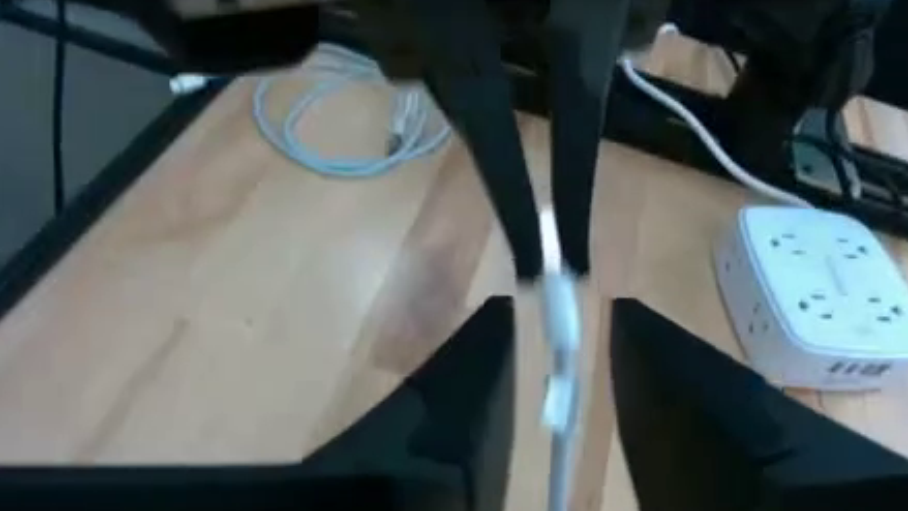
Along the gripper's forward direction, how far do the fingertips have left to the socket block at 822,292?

Along the gripper's pointing direction, the socket block at 822,292 lies ahead of the fingertips by 24.4 cm.

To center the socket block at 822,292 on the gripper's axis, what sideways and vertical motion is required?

Aligning the claw with the socket block at 822,292 in the tool frame takes 16.3 cm right and 12.1 cm down.

